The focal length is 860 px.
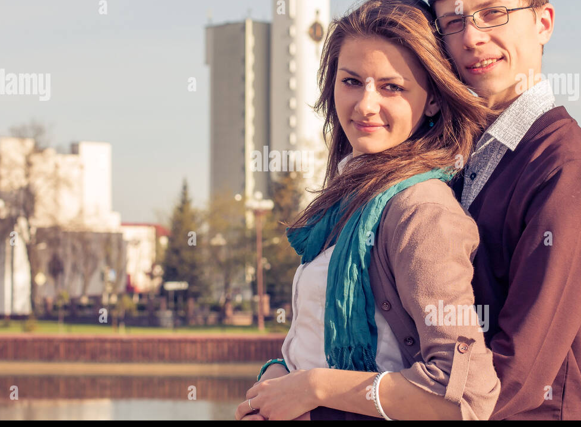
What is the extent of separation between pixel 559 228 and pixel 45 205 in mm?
45023

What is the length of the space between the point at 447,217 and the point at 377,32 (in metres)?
0.55

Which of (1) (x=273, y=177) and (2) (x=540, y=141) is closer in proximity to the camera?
(2) (x=540, y=141)

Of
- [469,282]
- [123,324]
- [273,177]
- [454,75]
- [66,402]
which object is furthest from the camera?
[273,177]

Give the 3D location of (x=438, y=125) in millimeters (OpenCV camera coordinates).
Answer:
(407, -243, 2366)

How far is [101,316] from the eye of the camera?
1390 inches

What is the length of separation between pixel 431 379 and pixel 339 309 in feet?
0.90

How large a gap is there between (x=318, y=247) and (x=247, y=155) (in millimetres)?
65598

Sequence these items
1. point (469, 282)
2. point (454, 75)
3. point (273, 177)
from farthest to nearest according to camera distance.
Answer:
point (273, 177)
point (454, 75)
point (469, 282)

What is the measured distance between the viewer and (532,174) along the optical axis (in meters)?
2.17

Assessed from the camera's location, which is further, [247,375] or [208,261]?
[208,261]

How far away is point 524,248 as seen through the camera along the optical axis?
2093mm

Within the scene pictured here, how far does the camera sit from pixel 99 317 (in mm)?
38654

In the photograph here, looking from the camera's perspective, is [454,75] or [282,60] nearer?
[454,75]

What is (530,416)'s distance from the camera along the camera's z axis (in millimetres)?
2154

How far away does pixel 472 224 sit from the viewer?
2.10 m

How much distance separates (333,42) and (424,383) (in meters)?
0.99

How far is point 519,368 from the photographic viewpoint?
2.03 m

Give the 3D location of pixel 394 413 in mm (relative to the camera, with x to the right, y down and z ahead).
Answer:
(242, 463, 2004)

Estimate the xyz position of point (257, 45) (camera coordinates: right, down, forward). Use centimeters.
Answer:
(-260, -1336, 6807)

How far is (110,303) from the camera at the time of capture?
43867 millimetres

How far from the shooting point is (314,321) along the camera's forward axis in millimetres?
2220

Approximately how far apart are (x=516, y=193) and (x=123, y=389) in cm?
2794
